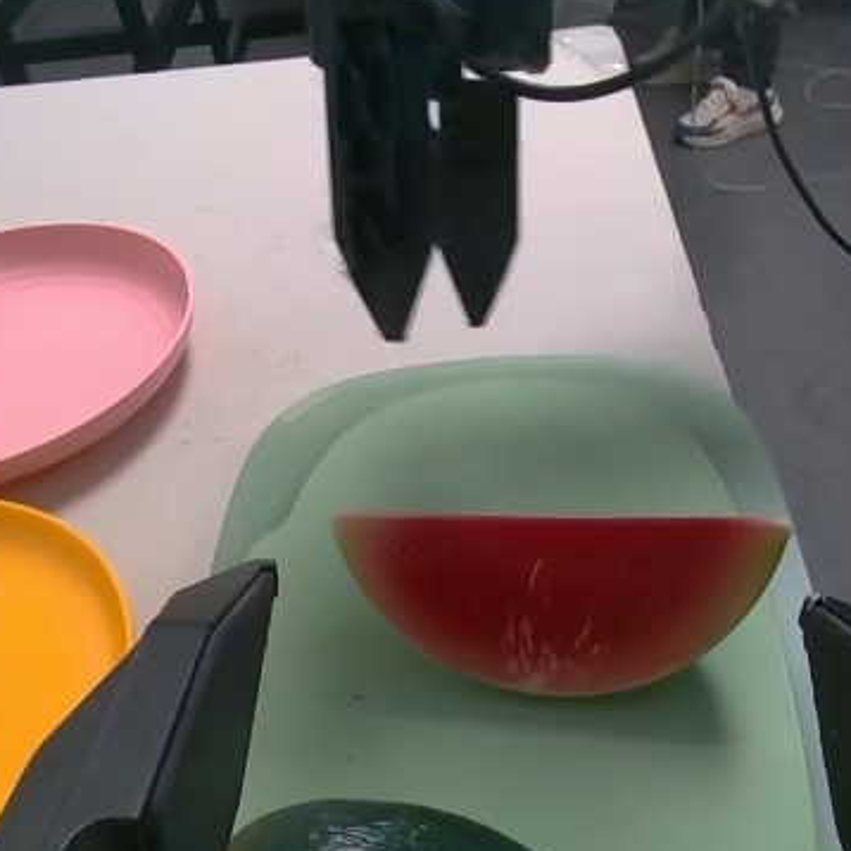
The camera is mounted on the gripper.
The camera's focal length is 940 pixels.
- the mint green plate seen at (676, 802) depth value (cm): 28.1
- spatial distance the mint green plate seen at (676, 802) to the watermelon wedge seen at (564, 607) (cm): 6.8
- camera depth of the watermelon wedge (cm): 27.7
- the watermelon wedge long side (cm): 11.3
